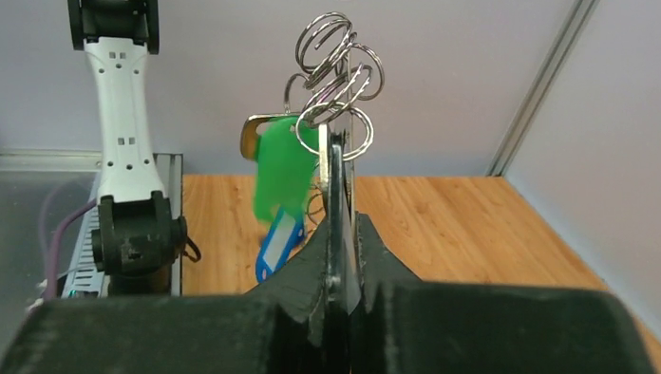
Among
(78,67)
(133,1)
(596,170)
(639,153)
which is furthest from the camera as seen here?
(596,170)

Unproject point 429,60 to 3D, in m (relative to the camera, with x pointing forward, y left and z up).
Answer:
(0.763, -0.189, 0.242)

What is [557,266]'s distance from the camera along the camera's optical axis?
2.379ft

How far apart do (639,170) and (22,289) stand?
0.924 metres

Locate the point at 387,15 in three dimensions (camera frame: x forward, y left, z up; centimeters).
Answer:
(68.8, -9.9, 29.6)

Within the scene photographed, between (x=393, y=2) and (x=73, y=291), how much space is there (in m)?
0.627

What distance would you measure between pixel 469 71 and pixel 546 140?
0.238 metres

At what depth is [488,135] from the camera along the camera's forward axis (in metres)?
0.920

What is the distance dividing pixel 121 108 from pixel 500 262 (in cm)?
62.2

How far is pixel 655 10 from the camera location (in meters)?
0.647

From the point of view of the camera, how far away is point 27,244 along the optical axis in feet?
1.759

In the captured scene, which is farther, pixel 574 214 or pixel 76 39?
pixel 574 214

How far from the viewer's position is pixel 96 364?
3.2 centimetres

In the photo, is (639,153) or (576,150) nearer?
(639,153)

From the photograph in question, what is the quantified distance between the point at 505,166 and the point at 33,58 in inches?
37.00

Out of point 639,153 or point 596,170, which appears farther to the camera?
point 596,170

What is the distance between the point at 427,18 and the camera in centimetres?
70.9

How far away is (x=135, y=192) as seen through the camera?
1.394 ft

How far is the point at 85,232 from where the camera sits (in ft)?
1.869

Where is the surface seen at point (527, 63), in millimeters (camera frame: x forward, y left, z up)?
(823, -411, 258)

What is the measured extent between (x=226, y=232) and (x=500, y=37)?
623 millimetres

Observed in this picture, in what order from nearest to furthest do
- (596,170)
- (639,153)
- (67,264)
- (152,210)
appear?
(152,210) → (67,264) → (639,153) → (596,170)

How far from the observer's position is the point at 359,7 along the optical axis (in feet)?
2.186
